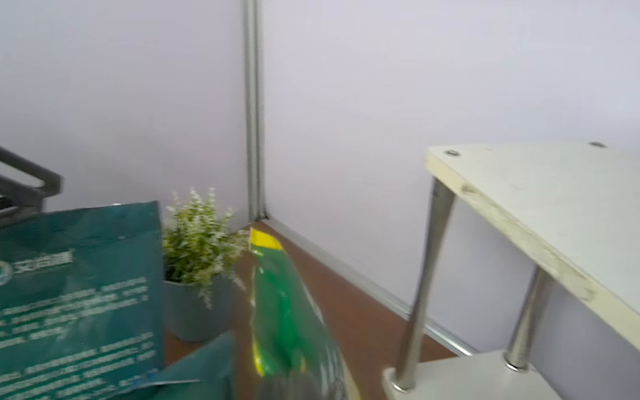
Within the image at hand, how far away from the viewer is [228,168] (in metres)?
0.869

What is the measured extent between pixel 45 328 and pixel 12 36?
0.446 m

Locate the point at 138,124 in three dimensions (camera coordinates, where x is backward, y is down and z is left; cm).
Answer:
(-67.6, -13.4, 34.6)

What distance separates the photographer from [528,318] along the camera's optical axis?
534 mm

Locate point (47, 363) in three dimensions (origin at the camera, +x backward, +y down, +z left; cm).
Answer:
(-28.1, 12.2, 21.7)

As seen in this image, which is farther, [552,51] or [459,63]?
[459,63]

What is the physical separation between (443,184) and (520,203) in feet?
0.230

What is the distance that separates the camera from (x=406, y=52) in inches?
21.45

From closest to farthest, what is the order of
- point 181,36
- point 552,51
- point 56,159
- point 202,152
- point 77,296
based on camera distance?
1. point 77,296
2. point 552,51
3. point 56,159
4. point 181,36
5. point 202,152

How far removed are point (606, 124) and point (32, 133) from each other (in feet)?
2.466

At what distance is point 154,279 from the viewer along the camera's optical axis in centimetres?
34.6

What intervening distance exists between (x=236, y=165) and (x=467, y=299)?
53.7 cm

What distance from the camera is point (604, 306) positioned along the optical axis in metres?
0.234

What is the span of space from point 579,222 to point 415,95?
298mm

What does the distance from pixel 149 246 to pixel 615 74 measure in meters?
0.474

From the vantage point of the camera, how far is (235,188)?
0.900 m

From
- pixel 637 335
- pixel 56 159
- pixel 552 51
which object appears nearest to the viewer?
pixel 637 335

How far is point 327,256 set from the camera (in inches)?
30.63

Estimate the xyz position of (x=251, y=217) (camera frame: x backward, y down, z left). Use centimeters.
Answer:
(-93.0, 3.8, 17.3)

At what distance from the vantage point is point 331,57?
2.072 ft

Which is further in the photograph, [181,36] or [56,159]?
[181,36]

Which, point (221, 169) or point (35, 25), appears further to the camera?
point (221, 169)

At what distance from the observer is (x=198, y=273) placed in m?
0.523
